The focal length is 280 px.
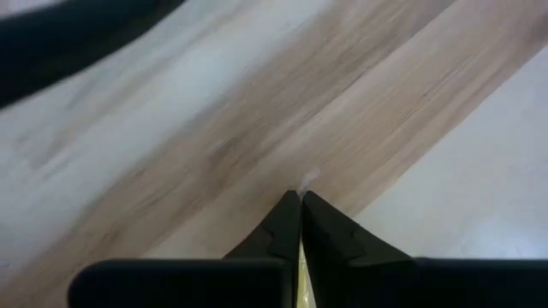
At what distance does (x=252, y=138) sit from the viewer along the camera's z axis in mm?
109

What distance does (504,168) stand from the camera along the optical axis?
131mm

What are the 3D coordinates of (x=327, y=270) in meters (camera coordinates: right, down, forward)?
(0.013, 0.030, 0.071)

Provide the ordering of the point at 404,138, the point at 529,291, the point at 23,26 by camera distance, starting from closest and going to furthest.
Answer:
the point at 529,291
the point at 23,26
the point at 404,138

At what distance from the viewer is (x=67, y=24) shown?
0.095 metres

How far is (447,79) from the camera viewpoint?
0.405ft

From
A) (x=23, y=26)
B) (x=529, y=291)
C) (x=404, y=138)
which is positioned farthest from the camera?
(x=404, y=138)

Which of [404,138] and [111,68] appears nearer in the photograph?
[111,68]

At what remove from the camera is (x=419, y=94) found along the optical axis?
0.121 meters

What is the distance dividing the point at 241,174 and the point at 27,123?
0.075 m

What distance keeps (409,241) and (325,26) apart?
100 millimetres

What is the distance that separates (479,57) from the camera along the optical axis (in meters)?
0.126

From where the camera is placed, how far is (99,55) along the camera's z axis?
0.319ft

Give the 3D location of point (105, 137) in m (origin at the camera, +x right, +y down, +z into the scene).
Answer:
(-0.061, -0.007, 0.099)

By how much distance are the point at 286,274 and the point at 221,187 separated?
74 mm

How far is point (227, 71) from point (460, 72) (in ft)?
0.342

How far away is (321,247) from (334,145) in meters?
0.050

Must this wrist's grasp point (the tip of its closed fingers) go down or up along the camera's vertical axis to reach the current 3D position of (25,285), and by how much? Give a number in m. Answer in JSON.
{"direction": "down", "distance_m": 0.026}

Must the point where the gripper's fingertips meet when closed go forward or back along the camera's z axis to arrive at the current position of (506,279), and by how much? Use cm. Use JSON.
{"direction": "back", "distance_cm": 7.4}

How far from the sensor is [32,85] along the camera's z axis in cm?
9.4

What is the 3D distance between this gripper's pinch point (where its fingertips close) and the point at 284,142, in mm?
26

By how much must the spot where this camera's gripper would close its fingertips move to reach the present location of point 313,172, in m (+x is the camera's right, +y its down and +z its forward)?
(0.005, -0.013, 0.004)

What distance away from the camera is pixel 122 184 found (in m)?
0.100

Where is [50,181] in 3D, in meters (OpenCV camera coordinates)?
(-0.079, 0.009, 0.096)

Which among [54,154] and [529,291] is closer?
[529,291]
